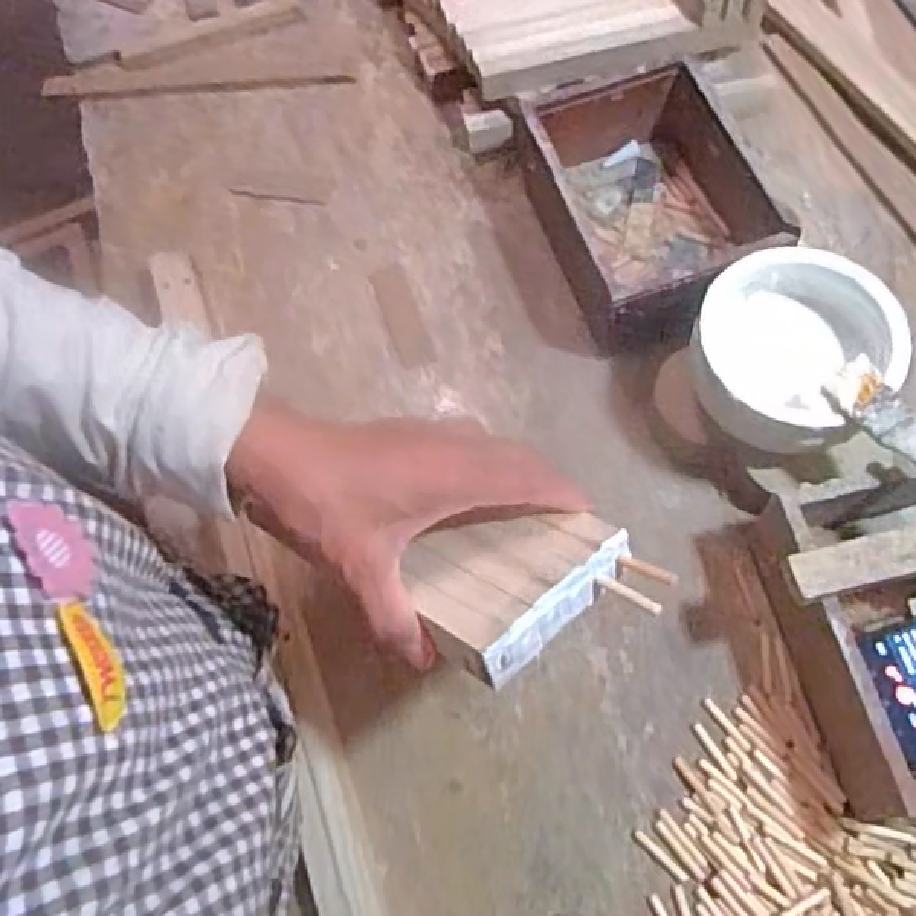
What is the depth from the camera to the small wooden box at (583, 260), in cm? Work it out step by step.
Edge pixels: (568, 86), (683, 332)
True size across the view ≈ 20.7 cm
Size in the image = sqrt((683 - 568)^2 + (332 - 86)^2) = 272 px
Focal length ≈ 850 px
Distance from the camera = focal length * true size / size in the image = 850 * 20.7 / 272 = 64.7 cm
